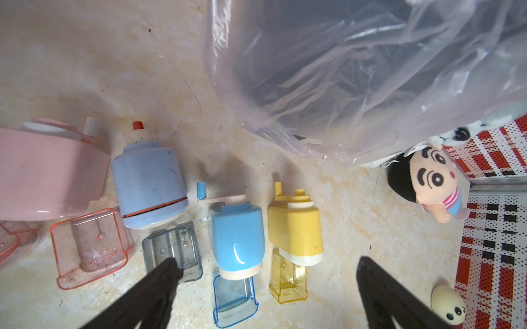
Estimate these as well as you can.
sideways offset the blue sharpener seen at (237, 238) vs gripper
(in centimeters) Tell me briefly.

2.9 centimetres to the left, more or less.

In the direction the gripper is pointing, how far off is the blue sharpener seen at (237, 238) in centimeters? Tell me briefly.

Close to 7.5 centimetres.

